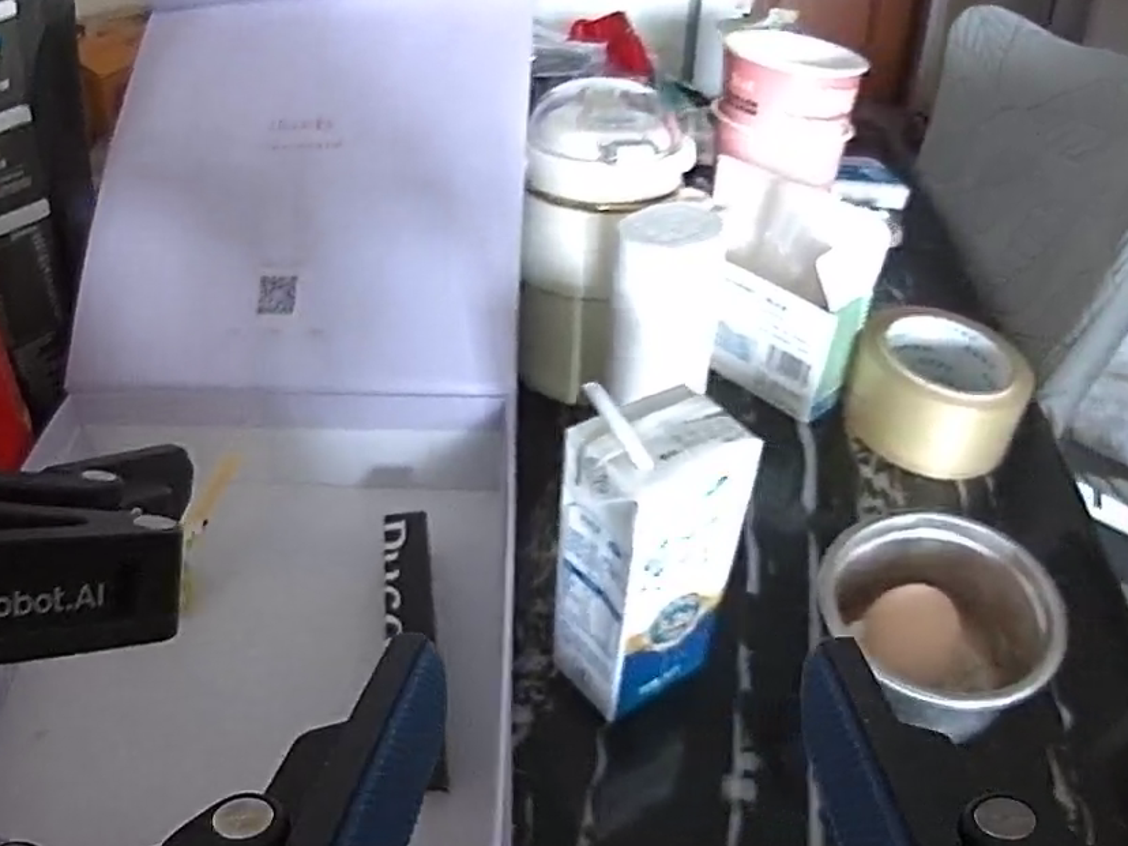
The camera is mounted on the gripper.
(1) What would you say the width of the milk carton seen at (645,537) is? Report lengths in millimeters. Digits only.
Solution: 61
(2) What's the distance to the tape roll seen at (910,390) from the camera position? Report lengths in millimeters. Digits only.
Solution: 419
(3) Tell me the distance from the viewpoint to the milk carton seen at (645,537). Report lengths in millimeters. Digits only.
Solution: 247
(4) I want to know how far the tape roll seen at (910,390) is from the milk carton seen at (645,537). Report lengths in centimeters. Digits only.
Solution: 23.0
